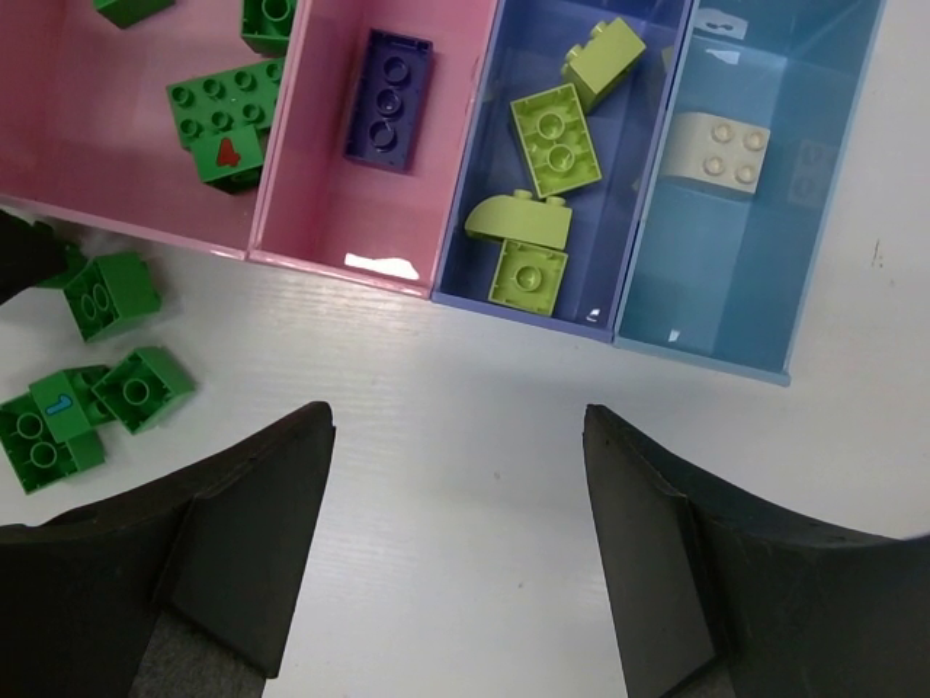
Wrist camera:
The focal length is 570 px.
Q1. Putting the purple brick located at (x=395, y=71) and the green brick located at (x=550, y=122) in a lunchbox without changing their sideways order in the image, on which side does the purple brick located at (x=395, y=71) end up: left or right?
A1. left

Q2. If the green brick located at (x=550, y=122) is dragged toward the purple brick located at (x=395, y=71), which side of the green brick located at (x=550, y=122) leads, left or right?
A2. left

